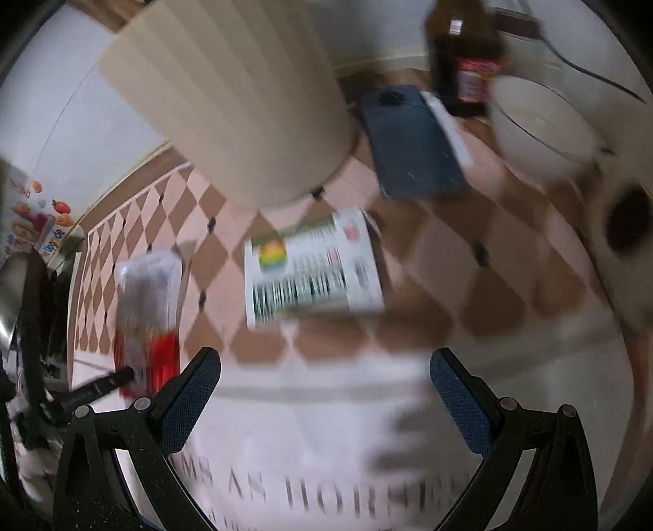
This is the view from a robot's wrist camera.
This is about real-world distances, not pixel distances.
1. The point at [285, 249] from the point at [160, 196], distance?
roughly 242 millimetres
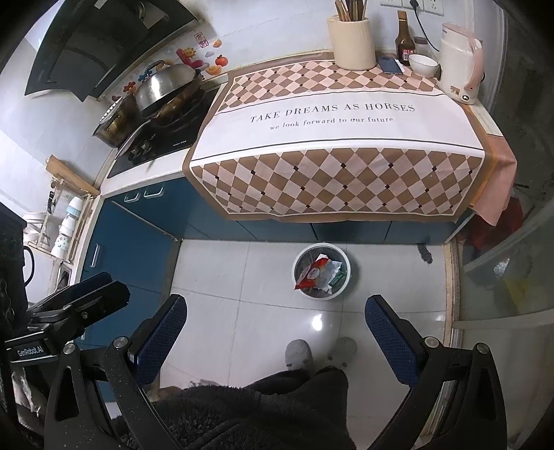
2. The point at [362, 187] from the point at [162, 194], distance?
roughly 761 millimetres
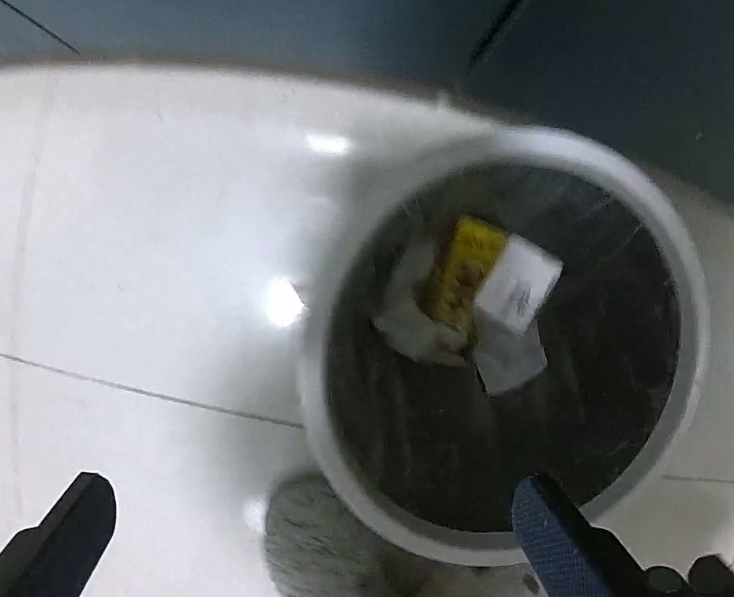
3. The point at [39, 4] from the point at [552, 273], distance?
roughly 498 millimetres
